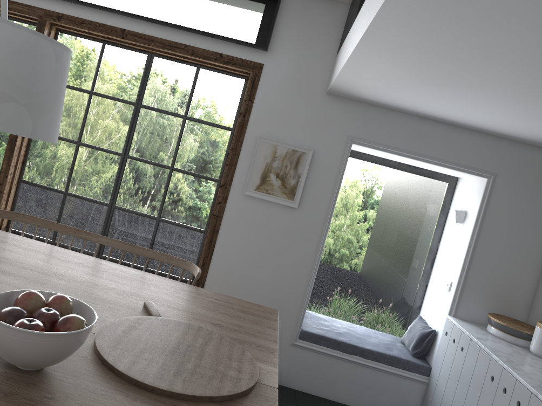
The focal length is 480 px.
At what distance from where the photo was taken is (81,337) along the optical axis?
1.34 metres

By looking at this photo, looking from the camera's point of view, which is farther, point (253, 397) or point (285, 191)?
point (285, 191)

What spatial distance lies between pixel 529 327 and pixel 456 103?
1.75 metres

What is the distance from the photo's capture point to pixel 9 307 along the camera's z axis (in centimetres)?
135

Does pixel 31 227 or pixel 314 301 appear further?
pixel 314 301

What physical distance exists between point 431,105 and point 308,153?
95cm

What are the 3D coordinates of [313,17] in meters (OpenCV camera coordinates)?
(0.33, -1.43, 3.63)

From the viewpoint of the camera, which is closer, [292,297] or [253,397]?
[253,397]

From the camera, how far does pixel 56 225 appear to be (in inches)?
115

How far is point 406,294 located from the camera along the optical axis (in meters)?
4.37

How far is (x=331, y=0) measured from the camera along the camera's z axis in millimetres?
3617

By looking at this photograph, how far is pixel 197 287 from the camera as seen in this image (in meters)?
2.62

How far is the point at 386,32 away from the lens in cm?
197

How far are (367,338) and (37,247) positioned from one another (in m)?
2.71

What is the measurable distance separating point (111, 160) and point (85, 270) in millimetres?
1708

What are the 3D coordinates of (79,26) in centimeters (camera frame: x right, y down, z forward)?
(-153, -141, 365)

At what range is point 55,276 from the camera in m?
2.15

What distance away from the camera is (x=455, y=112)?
3.21 metres

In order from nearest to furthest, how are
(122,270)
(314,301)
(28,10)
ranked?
1. (122,270)
2. (28,10)
3. (314,301)

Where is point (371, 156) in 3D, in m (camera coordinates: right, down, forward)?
(0.89, -0.42, 4.28)

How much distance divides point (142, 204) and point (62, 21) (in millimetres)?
1597

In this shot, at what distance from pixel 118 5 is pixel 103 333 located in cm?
301

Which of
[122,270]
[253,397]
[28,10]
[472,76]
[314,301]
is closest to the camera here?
[253,397]
